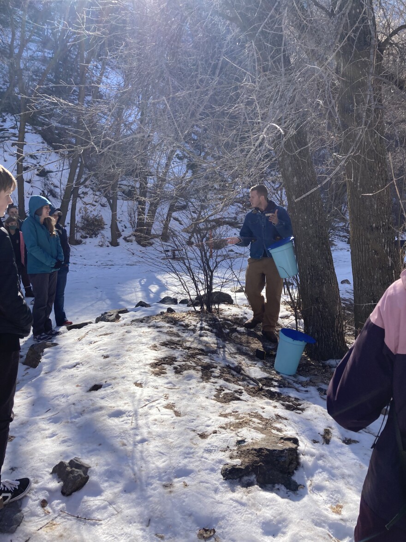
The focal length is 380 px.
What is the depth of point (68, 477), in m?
2.170
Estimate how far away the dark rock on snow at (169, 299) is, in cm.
653.1
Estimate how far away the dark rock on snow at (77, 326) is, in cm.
500.0
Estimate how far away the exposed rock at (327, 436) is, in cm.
280.1
